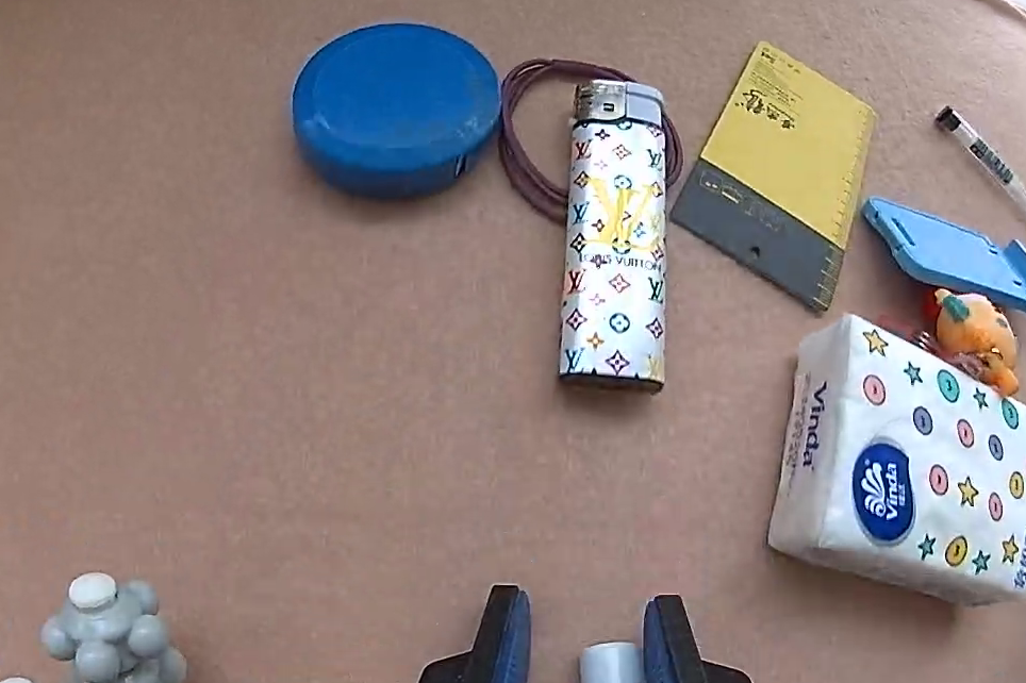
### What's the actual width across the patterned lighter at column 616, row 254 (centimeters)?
2 cm

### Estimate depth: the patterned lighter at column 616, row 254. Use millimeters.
138 mm

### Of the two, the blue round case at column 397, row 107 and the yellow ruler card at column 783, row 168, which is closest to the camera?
the blue round case

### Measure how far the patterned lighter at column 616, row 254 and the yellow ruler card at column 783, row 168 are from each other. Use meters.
0.07 m

